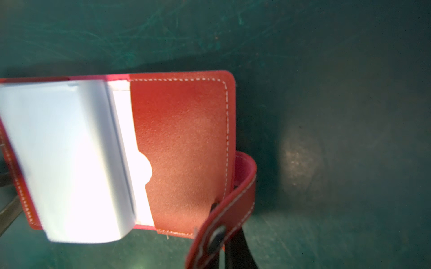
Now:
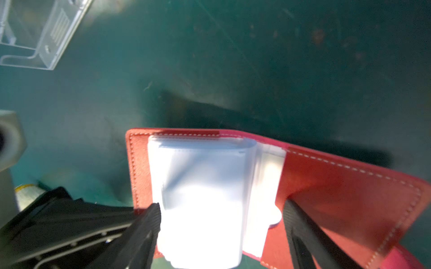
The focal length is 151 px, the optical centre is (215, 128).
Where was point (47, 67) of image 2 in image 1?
out of view
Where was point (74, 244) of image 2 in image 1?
out of view
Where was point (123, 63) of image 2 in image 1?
out of view
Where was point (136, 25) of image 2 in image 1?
out of view
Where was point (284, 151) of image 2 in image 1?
moved
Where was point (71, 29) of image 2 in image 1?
out of view
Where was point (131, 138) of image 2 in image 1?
out of view
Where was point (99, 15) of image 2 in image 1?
out of view
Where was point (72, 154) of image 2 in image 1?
out of view
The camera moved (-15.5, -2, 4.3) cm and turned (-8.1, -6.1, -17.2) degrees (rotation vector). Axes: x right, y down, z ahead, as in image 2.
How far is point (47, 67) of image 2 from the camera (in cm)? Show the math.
Match in image 1: out of view, so can't triangulate
Depth ≈ 15.7 cm
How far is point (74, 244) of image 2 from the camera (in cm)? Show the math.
Match in image 1: out of view, so can't triangulate
Depth ≈ 9.2 cm
